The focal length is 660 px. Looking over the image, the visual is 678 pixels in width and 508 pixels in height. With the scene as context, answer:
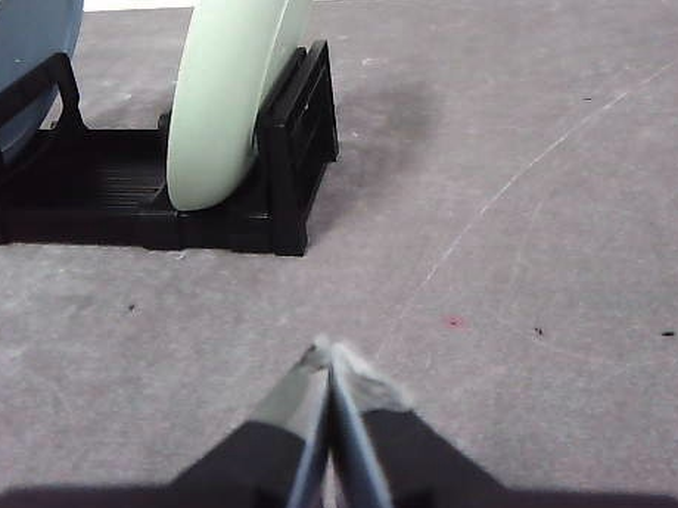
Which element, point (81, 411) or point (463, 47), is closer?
point (81, 411)

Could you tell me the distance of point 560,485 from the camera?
0.24 m

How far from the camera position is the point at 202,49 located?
10.33 inches

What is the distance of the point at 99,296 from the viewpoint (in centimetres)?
34.6

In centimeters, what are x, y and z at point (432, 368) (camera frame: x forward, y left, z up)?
(28.7, -4.0, -4.9)

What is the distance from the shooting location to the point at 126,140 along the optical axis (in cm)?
46.1

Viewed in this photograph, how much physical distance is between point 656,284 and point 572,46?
31.5cm

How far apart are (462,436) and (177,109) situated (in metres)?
0.17

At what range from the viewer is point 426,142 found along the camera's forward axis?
0.45 m

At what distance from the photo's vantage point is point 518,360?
28.6 centimetres

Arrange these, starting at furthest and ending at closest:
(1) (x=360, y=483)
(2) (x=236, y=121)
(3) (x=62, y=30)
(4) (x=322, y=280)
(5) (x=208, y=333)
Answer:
1. (3) (x=62, y=30)
2. (4) (x=322, y=280)
3. (5) (x=208, y=333)
4. (2) (x=236, y=121)
5. (1) (x=360, y=483)

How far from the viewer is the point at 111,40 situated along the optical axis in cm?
69.0

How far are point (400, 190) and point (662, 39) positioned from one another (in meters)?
0.31

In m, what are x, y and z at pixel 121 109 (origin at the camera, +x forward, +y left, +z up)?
(0.545, 0.180, 0.120)

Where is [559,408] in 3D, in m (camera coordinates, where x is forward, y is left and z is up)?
(0.264, -0.086, -0.061)

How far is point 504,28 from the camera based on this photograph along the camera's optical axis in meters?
0.61

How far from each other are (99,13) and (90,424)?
63.6 centimetres

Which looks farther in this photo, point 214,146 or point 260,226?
point 260,226

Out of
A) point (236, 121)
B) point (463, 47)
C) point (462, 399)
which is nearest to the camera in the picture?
point (462, 399)

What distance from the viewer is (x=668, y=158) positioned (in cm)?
40.4

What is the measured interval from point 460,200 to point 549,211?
4.9 centimetres

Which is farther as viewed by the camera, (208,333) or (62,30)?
(62,30)

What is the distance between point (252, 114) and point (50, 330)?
145 millimetres
